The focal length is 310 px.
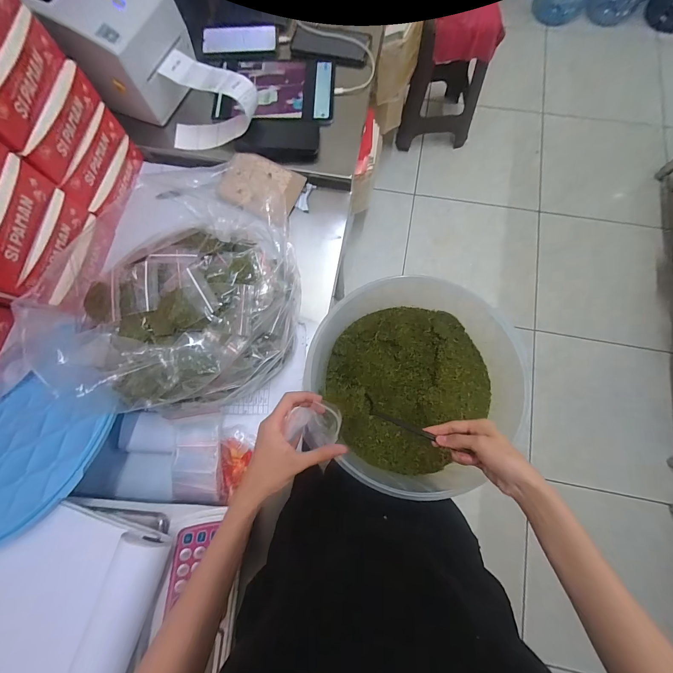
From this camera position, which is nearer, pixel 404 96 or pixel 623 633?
pixel 623 633

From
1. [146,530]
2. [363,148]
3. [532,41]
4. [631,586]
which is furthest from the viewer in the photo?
[532,41]

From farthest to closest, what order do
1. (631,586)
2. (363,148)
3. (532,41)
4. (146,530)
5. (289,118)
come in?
(532,41) > (631,586) > (363,148) > (289,118) > (146,530)

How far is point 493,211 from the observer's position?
1.461m

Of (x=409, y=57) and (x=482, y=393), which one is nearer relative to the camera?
(x=482, y=393)

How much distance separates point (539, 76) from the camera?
1641mm

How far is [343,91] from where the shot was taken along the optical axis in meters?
0.662

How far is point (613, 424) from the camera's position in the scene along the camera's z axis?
1344 millimetres

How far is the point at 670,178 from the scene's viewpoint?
5.097ft

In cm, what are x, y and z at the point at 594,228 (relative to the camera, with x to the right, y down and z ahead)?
(133.7, -56.2, 158.8)

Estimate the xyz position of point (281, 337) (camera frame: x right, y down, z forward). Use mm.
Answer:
(-83, 2, 461)

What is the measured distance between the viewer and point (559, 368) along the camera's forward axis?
5.040 ft

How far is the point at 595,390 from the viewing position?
1407 millimetres

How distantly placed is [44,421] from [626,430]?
189.1 cm

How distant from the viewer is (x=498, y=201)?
1.630m

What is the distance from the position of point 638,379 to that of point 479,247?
0.880 metres

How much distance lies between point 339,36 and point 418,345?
71.6 centimetres

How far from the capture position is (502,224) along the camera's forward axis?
1.475m

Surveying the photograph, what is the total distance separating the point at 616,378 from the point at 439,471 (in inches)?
53.40

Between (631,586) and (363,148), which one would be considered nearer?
(363,148)

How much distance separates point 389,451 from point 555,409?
138.5 centimetres

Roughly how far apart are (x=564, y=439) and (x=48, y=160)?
78.36 inches

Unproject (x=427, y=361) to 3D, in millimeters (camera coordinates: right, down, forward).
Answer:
(177, 50, 598)
